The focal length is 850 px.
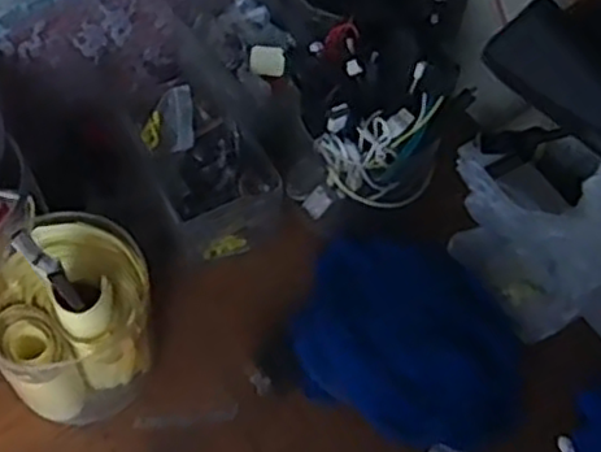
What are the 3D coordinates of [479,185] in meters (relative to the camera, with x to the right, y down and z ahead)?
(0.139, -0.032, 0.680)

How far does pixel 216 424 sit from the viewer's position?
0.659m

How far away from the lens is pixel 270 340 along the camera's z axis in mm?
689

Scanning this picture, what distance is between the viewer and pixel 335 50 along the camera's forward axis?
632 millimetres

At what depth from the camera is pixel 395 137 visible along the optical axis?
0.616m

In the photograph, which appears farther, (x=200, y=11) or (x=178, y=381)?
(x=200, y=11)

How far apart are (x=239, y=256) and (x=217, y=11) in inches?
9.18

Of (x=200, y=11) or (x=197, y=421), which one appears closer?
(x=197, y=421)

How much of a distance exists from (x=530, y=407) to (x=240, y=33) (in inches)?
15.66

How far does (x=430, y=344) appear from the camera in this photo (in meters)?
0.669

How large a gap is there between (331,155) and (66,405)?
281mm

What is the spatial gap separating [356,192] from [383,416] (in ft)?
0.564

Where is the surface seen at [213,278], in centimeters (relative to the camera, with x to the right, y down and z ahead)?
(-7.3, 4.4, 71.5)

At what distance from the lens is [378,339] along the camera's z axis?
66.8 cm

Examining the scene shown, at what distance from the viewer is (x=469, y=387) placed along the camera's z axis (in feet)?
2.183

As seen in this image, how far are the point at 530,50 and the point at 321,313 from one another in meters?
0.365

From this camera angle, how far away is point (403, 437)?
2.183 ft

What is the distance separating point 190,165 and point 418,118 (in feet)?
0.655

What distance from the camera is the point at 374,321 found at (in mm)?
668

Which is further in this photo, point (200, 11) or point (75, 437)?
point (200, 11)

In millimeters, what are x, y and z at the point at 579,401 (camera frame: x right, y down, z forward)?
(211, 133, 676)
